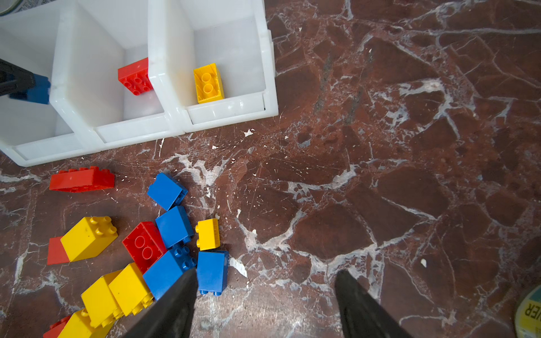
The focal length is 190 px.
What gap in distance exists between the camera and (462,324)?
0.19m

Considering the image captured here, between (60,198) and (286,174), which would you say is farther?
(60,198)

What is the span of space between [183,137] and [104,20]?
0.19 meters

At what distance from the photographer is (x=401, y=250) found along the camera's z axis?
0.683 ft

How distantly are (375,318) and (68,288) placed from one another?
1.205 ft

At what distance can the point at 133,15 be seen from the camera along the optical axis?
10.50 inches

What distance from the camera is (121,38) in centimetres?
29.6

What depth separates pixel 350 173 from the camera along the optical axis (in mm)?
232

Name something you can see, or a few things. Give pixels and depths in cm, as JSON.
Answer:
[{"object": "blue lego", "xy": [212, 272], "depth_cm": 21.6}]

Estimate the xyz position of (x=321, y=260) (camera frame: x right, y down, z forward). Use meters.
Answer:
(0.065, 0.097, 0.217)

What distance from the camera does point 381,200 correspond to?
0.22m

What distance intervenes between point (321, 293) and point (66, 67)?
0.38m

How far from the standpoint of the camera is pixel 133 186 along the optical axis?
26.9cm

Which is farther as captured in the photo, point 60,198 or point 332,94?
point 60,198

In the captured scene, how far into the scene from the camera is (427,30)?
0.832 ft

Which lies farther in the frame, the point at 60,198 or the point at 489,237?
the point at 60,198

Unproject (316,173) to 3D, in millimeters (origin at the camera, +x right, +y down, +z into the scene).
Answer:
(65, 4, 237)

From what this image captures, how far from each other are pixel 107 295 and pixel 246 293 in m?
0.15
